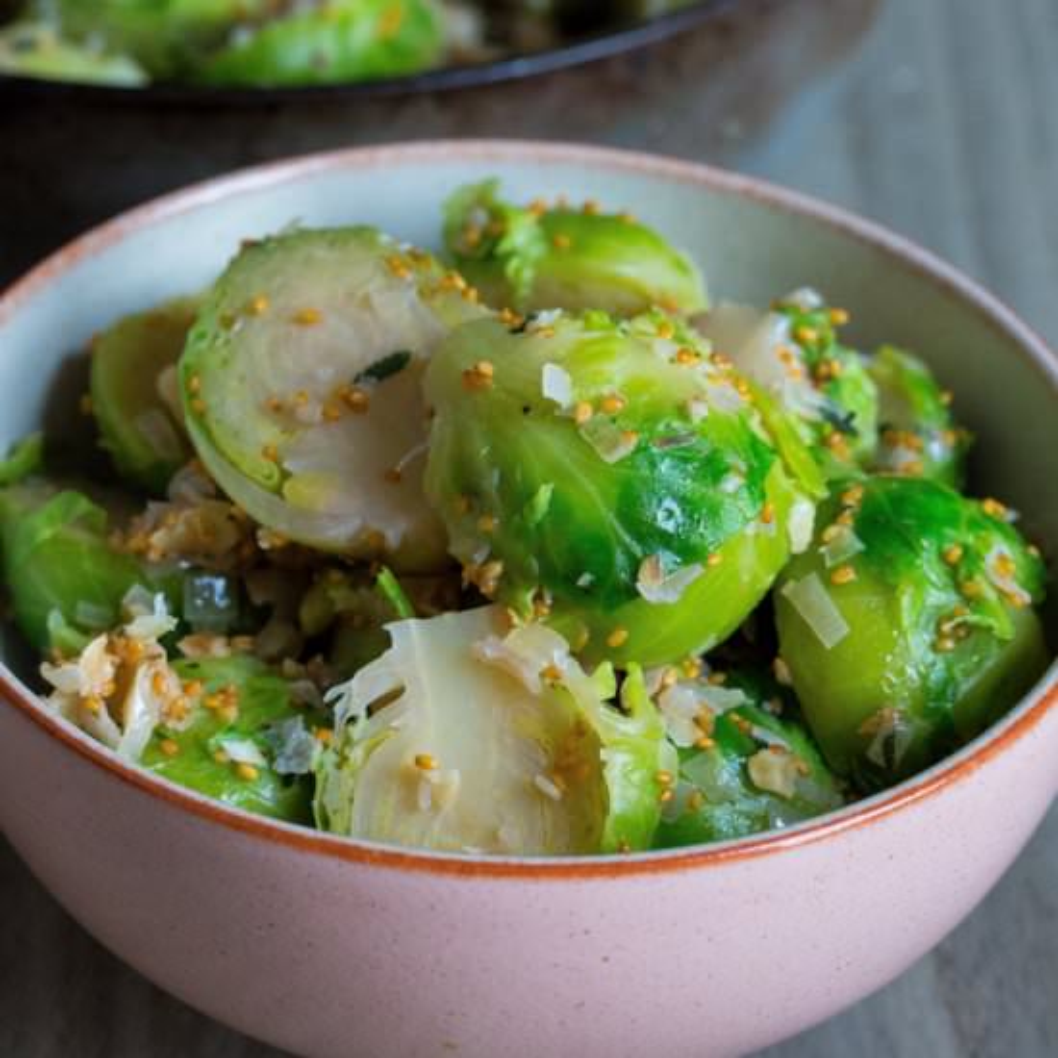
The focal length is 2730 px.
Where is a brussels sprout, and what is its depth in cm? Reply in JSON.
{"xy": [610, 483], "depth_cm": 24.9}
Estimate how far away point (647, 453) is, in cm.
24.9
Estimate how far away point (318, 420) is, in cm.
26.6
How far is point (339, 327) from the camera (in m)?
0.27
